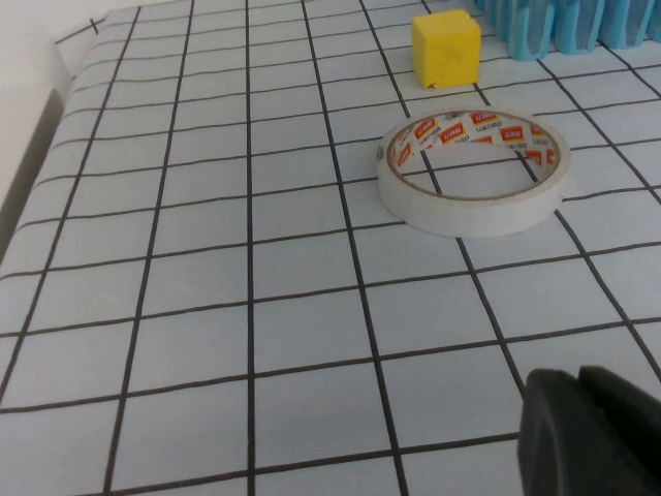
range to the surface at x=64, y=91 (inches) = 26
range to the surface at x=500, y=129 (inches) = 14
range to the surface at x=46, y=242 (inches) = 13
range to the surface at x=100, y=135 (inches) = 16
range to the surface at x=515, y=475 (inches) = 8
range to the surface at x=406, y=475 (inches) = 8
